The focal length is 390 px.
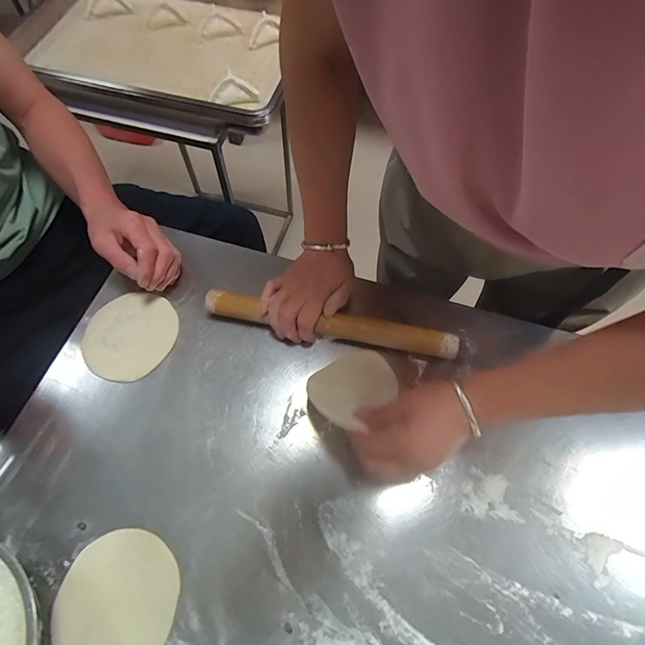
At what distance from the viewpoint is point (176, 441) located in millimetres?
442

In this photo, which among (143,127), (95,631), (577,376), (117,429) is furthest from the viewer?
(143,127)

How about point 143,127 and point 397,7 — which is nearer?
point 397,7

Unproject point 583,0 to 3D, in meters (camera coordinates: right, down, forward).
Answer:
(0.108, -0.133, 0.162)

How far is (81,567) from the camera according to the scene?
1.239 feet

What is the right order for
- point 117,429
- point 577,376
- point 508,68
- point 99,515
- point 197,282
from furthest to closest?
point 197,282, point 117,429, point 99,515, point 577,376, point 508,68

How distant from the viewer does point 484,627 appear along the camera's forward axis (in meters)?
0.369

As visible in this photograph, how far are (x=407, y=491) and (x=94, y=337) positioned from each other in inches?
16.37

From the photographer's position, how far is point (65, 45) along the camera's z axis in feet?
2.698

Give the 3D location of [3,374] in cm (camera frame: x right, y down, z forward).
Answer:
(-52.7, 8.6, 64.3)

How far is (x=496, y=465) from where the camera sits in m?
0.429

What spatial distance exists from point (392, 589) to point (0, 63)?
83.2 cm

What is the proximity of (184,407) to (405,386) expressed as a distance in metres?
0.267

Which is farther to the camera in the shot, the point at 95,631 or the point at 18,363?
the point at 18,363

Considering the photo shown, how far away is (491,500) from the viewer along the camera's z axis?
1.363 feet

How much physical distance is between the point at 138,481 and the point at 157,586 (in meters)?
0.102

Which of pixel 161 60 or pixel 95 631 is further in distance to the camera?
pixel 161 60

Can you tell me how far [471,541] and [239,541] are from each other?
0.239 m

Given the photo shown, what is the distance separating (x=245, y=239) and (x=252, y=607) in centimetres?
66.9

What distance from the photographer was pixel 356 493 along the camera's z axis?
0.417 metres

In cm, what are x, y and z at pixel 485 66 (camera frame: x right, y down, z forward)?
(8.7, -13.7, 20.8)

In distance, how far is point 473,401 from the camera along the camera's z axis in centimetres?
35.3

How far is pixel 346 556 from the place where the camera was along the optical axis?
391mm
